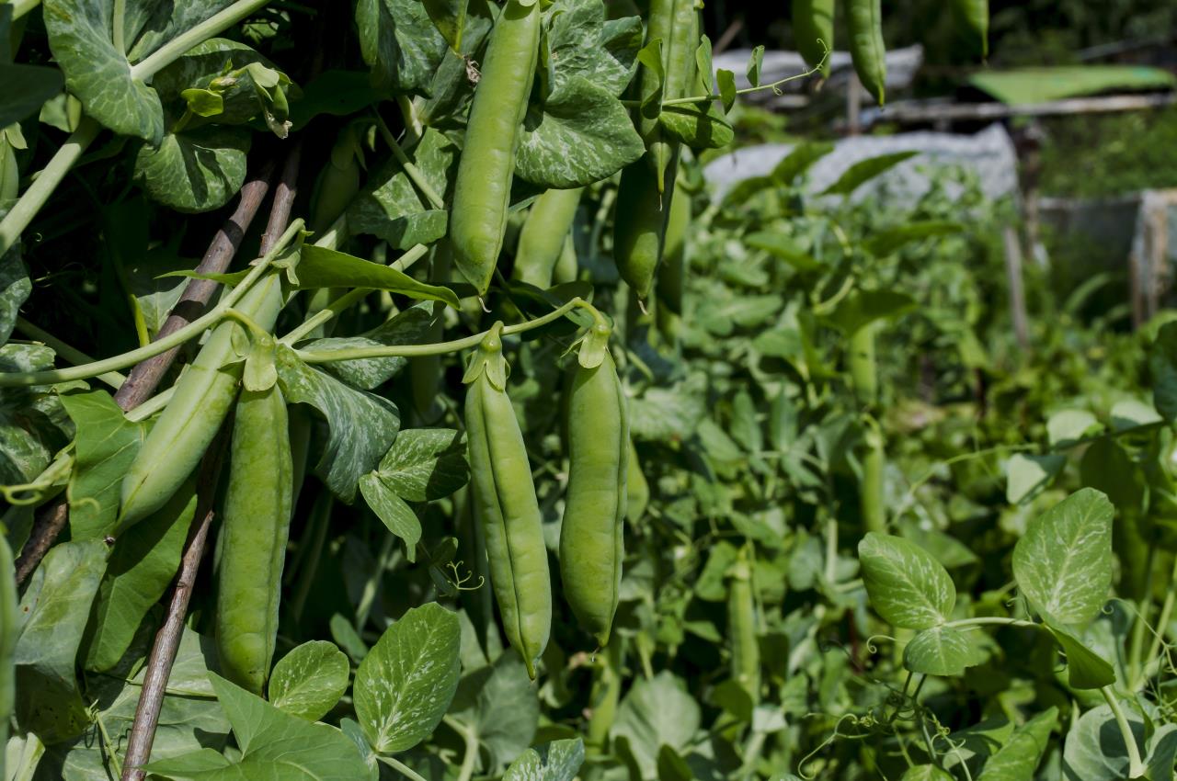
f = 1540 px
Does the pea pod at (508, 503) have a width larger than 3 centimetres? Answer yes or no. no
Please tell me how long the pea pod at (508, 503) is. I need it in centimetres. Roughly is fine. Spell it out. nine centimetres
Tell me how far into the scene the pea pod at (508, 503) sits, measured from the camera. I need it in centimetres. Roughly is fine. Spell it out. thirty-nine centimetres
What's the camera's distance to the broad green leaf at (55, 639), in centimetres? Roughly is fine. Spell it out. thirty-six centimetres
